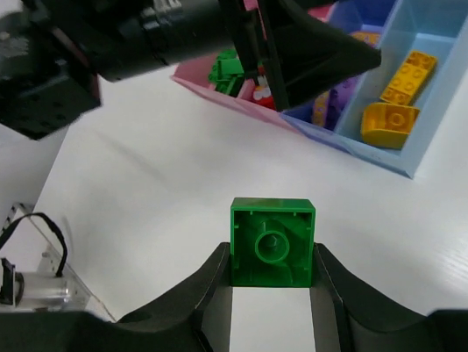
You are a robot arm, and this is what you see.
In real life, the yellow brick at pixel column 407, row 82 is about 6.5 centimeters long.
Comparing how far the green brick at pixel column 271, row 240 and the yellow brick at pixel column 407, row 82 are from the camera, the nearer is the green brick.
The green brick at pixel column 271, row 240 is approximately 3.1 centimeters in width.
